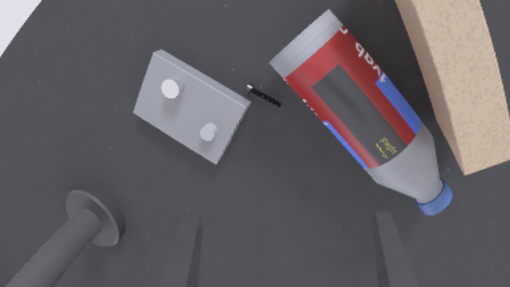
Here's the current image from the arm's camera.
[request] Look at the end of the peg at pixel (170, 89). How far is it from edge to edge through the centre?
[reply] 1.7 centimeters
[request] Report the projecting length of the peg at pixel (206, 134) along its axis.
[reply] 1.0 centimeters
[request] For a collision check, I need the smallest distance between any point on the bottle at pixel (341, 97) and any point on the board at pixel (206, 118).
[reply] 4.9 centimeters
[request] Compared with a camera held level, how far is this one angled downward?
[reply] 60°
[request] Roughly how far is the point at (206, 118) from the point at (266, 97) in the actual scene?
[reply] 5.7 centimeters
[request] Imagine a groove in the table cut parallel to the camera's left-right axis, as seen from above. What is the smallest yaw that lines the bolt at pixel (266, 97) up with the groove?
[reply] 24°
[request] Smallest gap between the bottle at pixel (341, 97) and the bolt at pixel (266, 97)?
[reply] 3.0 centimeters
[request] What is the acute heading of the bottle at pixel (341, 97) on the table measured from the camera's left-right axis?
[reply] 44°
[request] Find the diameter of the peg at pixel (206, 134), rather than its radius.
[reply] 1.3 centimeters
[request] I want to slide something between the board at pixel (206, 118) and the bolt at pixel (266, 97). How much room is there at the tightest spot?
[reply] 0.7 centimeters
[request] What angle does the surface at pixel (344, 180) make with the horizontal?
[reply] 0°
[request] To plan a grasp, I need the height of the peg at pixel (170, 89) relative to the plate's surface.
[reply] 1.3 centimeters
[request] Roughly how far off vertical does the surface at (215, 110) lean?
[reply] 90°
